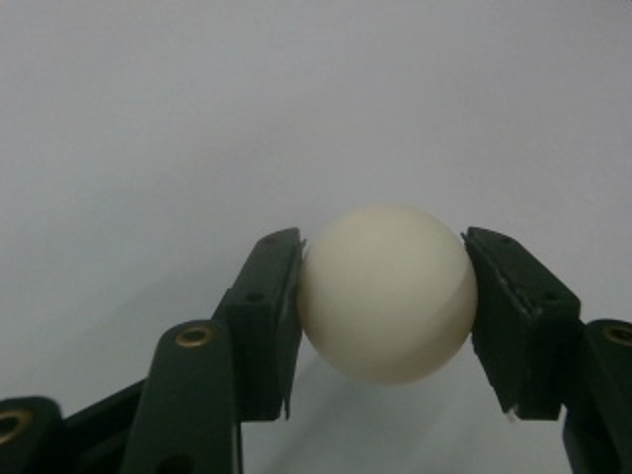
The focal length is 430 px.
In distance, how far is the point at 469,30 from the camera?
0.27 metres

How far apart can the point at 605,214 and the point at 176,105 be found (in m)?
0.20

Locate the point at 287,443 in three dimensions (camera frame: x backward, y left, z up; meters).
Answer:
(-0.125, 0.008, -0.060)

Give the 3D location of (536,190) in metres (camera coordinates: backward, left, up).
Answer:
(-0.194, -0.103, 0.022)

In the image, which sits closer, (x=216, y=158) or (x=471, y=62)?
(x=216, y=158)

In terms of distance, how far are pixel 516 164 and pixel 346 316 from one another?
0.533 feet

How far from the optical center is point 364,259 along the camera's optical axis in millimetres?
71

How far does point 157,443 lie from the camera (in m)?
0.05

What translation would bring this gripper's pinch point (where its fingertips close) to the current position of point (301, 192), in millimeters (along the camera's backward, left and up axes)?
(-66, 22, 26)

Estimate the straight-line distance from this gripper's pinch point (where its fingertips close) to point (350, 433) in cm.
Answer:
5.4

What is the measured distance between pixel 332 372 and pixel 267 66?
0.525ft

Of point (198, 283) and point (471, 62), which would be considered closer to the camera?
point (198, 283)

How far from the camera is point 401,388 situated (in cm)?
13.7

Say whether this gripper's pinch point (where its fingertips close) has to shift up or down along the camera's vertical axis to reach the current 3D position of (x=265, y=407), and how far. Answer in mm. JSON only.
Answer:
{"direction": "down", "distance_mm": 22}

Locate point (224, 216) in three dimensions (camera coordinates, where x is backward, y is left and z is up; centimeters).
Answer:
(-16.8, 3.5, 0.8)

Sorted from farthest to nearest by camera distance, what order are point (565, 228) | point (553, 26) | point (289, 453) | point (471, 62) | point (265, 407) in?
point (553, 26) > point (471, 62) > point (565, 228) > point (289, 453) > point (265, 407)

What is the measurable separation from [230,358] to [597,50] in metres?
0.32

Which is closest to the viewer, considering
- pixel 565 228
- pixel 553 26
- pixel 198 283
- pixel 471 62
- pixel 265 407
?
pixel 265 407

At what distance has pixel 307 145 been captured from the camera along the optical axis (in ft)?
0.64

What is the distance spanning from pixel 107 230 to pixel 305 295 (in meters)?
0.10

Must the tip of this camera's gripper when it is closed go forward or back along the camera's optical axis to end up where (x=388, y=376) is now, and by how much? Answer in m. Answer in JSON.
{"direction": "back", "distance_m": 0.031}

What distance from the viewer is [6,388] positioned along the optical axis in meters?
0.13

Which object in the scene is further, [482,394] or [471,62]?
[471,62]

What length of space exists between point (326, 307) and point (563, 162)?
181 mm

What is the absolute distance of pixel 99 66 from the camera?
0.21 meters

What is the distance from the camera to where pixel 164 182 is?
174 millimetres

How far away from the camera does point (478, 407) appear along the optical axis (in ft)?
0.45
